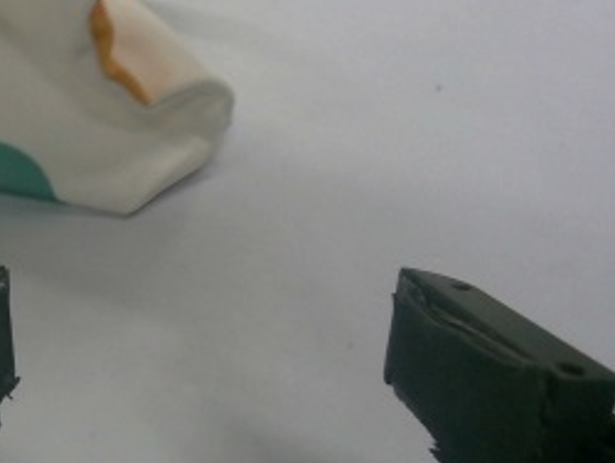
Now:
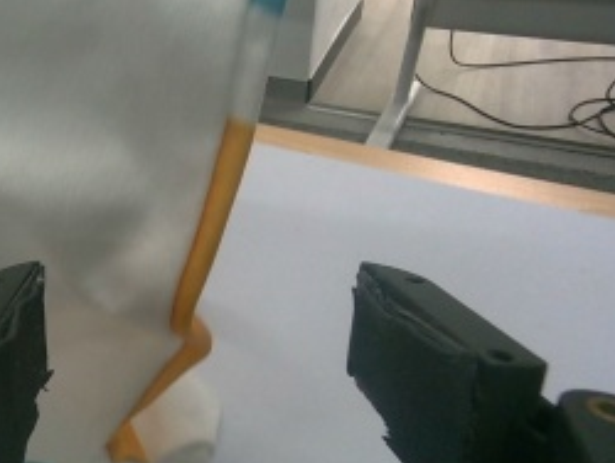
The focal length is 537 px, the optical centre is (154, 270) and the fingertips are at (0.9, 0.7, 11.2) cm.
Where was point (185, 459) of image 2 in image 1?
[194, 124]
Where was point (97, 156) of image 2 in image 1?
out of view
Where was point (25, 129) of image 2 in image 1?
out of view
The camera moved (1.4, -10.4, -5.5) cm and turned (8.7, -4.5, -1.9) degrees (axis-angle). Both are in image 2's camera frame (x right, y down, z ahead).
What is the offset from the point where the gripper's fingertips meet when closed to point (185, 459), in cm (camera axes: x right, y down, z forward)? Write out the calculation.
In image 1: (194, 124)
Lens distortion: small
Corrected for the turn = (194, 124) rotated by (-8.7, 4.5, 1.9) degrees = (238, 210)
Shift in y = 210 - 459 = -249 px
Pixels from centre = 210 - 270 = -60 px
Depth = (focal length × move down - pixels from centre × move ahead) / shift = (537 × (-10.4) - (-60) × (-5.5)) / (-249) = (-5584.8 - 330) / (-249) = -5914.8 / (-249) = 23.8 cm
Right of the camera = (x - centre x) × depth / focal length = (185 - 154) × 23.8 / 537 = 1.4 cm
Down from the camera = (y - centre y) × depth / focal length = (459 - 270) × 23.8 / 537 = 8.4 cm
From the fingertips = (right, down, depth) - fingertips = (1.4, 8.4, 23.8) - (0.9, 0.7, 11.2) = (0.5, 7.7, 12.6) cm
Between the fingers? no
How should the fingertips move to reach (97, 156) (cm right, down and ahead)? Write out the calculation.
In image 1: out of view, so can't triangulate
Depth ≈ 13.8 cm
Right of the camera = (x - centre x) × depth / focal length = (97 - 154) × 13.8 / 537 = -1.5 cm
Down from the camera = (y - centre y) × depth / focal length = (156 - 270) × 13.8 / 537 = -2.9 cm
From the fingertips = (right, down, depth) - fingertips = (-1.5, -2.9, 13.8) - (0.9, 0.7, 11.2) = (-2.4, -3.6, 2.6) cm
Between the fingers? no
